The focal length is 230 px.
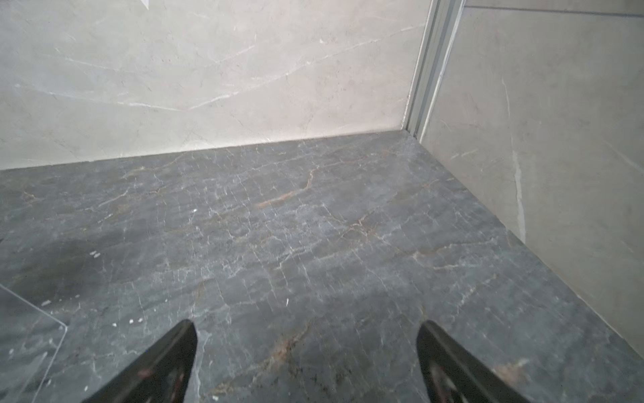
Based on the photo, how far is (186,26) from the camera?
340 millimetres

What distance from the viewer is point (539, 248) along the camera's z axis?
0.278 m

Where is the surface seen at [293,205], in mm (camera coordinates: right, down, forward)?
(-20, 5, 301)

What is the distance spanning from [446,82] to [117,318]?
540mm

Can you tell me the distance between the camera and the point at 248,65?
0.381 metres

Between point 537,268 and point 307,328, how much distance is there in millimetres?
234

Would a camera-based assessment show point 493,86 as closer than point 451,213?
No

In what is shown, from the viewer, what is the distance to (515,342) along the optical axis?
7.06 inches

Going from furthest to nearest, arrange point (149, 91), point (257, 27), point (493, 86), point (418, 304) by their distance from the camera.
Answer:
point (149, 91), point (257, 27), point (493, 86), point (418, 304)

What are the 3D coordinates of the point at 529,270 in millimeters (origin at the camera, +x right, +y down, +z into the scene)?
(219, 63, 224)

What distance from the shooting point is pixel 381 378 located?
16.5cm

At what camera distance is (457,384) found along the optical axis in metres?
0.071

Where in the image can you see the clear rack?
(33, 337)

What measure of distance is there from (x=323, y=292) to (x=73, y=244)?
0.294m

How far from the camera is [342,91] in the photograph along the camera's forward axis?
427 mm

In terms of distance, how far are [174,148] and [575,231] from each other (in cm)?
60.0

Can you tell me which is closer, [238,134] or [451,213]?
[451,213]

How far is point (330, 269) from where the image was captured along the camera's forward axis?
231mm
